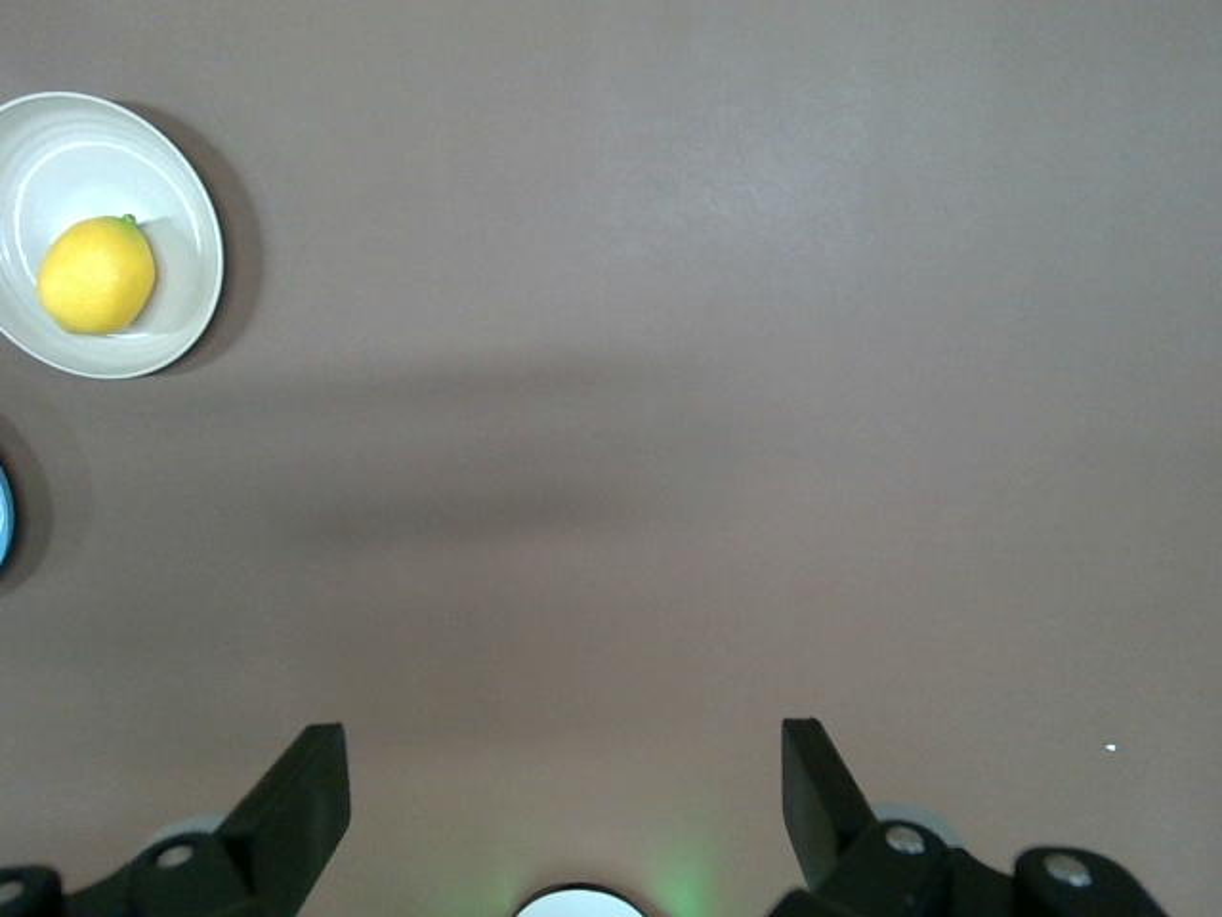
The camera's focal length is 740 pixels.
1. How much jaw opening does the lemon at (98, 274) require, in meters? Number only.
0.083
